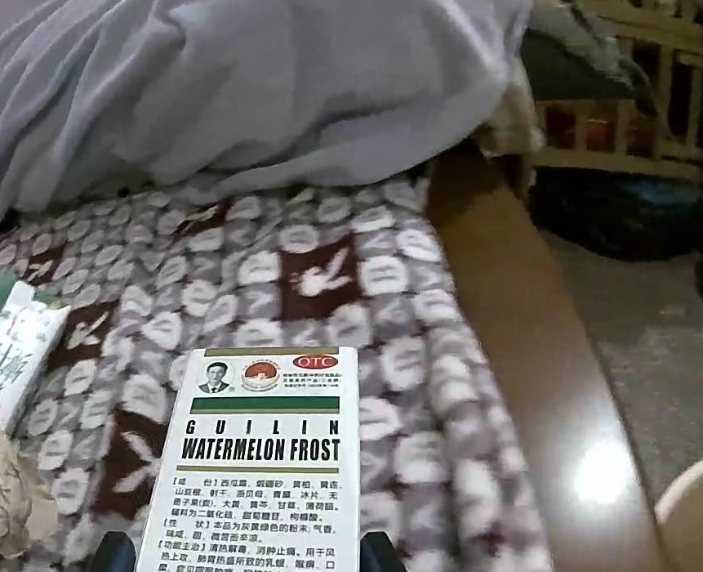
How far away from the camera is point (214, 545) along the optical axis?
95 millimetres

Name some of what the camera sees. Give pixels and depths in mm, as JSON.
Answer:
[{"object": "box", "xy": [249, 533], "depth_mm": 97}]

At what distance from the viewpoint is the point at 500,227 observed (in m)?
0.33

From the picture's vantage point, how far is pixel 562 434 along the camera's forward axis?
0.661 ft

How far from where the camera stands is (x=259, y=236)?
334 mm

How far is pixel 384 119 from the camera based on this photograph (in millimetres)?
323

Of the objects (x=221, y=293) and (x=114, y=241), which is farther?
(x=114, y=241)

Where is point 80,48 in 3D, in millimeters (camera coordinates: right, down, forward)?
(-193, -203, 328)

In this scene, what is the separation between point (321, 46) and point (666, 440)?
0.75 meters

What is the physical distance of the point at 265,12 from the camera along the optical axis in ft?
0.92

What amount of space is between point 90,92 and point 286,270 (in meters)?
0.21

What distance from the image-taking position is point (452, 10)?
0.29 metres

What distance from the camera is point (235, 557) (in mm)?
93

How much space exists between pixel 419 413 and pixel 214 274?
0.17 meters

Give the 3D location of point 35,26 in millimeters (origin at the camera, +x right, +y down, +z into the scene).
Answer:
(-287, -290, 393)

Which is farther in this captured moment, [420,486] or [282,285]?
[282,285]

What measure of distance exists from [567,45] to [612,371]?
0.60 metres

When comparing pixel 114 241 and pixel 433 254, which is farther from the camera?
pixel 114 241
